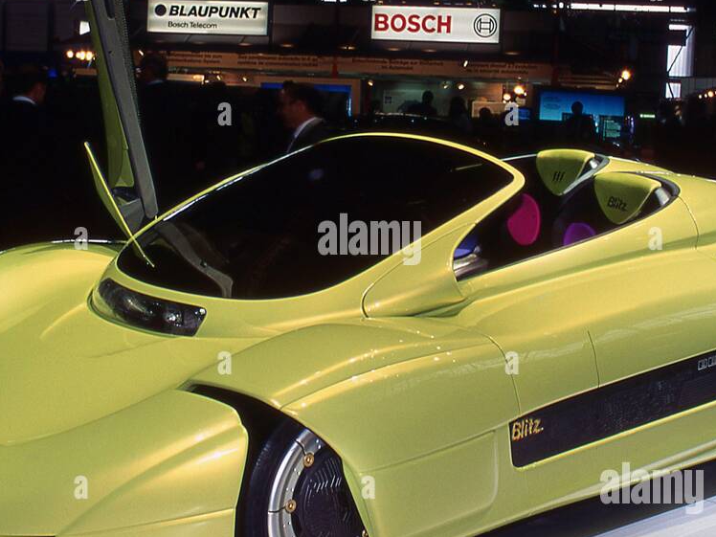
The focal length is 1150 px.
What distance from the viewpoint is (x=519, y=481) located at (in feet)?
10.2

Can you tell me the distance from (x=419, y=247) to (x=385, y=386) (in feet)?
2.09

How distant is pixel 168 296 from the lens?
3397mm

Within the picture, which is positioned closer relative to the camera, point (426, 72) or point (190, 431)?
point (190, 431)

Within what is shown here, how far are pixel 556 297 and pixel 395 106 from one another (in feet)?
66.6

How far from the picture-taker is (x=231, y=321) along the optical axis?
324cm

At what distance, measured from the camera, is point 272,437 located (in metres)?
2.75

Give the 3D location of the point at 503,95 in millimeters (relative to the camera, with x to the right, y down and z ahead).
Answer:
(2932, -3478, 23209)

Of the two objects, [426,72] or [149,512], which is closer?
[149,512]

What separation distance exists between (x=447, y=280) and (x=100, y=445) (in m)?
1.13

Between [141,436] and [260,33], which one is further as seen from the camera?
[260,33]

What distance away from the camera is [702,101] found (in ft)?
54.5

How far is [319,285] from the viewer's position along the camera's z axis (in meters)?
3.29

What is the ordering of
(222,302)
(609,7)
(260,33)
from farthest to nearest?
(609,7) > (260,33) > (222,302)

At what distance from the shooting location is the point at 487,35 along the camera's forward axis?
19582 millimetres

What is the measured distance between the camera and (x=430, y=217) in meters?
3.46

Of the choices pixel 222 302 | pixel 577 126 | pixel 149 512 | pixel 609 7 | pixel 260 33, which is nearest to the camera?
pixel 149 512

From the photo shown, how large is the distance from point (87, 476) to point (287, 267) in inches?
38.4

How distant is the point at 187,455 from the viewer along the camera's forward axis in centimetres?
265

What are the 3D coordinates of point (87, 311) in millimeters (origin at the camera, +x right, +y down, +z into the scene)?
(-844, 135, 3611)

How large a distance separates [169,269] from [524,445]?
4.00 feet

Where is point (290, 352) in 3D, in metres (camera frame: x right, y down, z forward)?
(-0.17, 0.21, 2.86)

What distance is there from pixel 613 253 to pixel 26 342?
185 cm
